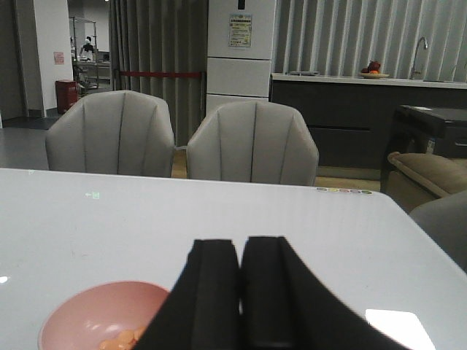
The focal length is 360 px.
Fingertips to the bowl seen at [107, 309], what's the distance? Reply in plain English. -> The bowl seen at [107, 309] lies roughly 336 millimeters from the fingertips.
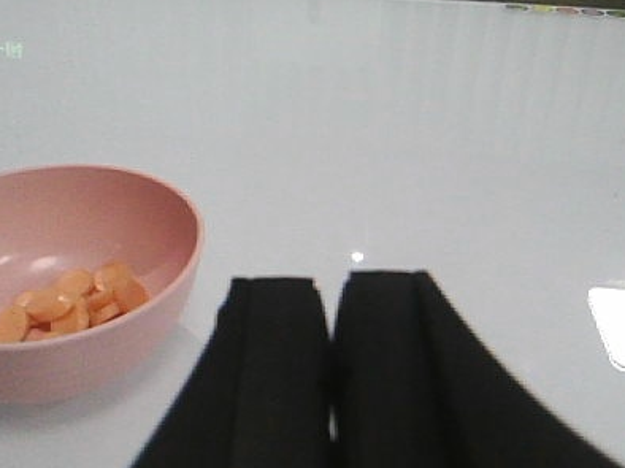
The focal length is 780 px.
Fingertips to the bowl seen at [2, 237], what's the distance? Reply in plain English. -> The bowl seen at [2, 237] lies roughly 298 millimeters from the fingertips.
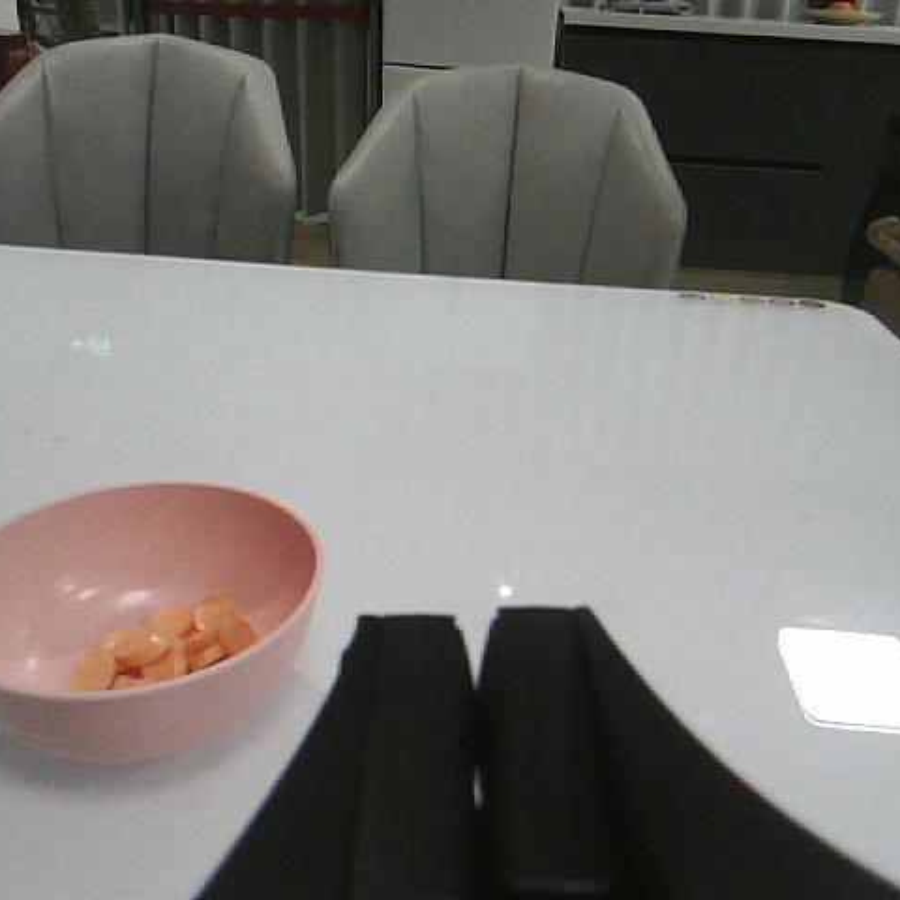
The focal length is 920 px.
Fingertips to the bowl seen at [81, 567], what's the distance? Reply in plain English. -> The bowl seen at [81, 567] lies roughly 296 millimeters from the fingertips.
